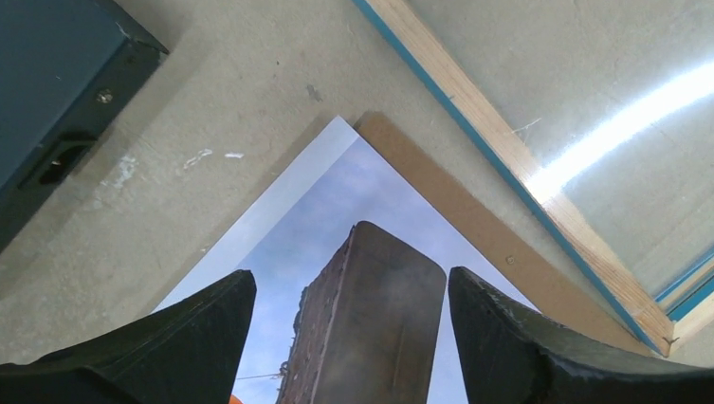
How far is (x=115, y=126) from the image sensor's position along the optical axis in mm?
213

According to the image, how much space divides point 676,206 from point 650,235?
0.88 inches

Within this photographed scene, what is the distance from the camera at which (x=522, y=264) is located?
0.229 meters

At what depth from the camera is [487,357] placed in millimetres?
101

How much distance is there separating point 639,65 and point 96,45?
0.263m

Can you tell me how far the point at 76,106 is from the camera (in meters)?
0.171

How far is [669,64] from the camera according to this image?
21.6cm

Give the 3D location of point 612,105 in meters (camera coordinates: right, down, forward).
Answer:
(0.141, -0.053, 0.219)

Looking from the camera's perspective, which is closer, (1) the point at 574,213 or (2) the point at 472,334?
(2) the point at 472,334

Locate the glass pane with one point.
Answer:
(648, 114)

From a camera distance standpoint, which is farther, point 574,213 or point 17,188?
point 574,213

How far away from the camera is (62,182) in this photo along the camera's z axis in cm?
21.6

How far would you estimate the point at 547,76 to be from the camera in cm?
21.5

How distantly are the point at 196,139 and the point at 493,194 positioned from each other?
162 millimetres

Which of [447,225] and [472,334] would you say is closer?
[472,334]

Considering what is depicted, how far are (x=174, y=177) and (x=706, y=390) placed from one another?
0.735 ft

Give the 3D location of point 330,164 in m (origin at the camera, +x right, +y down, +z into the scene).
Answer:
(-0.013, -0.019, 0.211)

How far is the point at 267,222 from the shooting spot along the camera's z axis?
0.703ft
